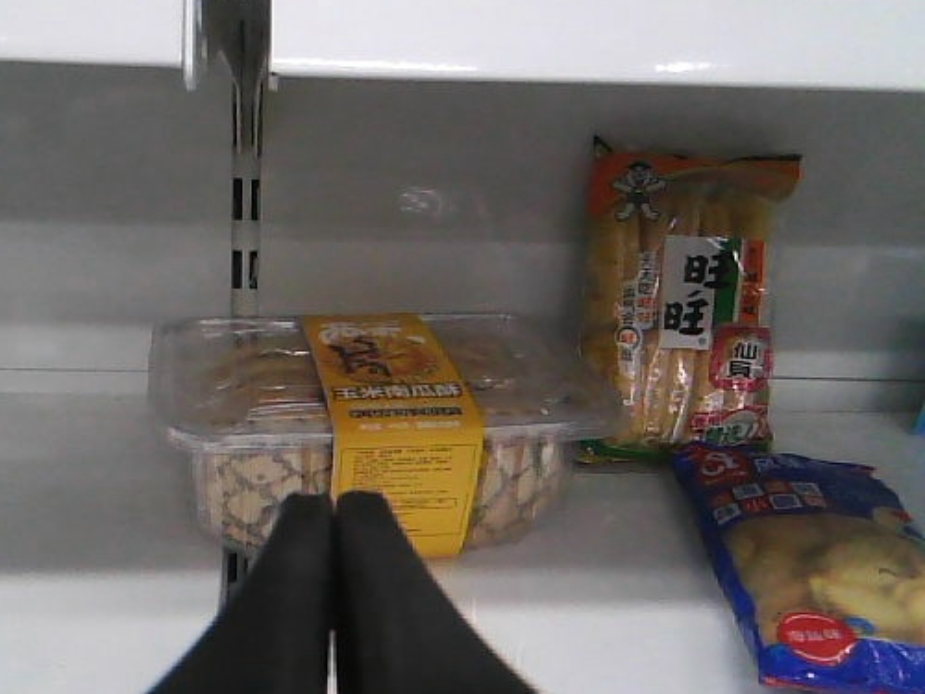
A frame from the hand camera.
| the blue snack bag seen at (816, 550) lateral displacement from the fingertips (mm; count right as positive) | 233 |
| the blue snack bag seen at (816, 550) forward offset from the gripper tips along the approach axis (mm) | 269 |
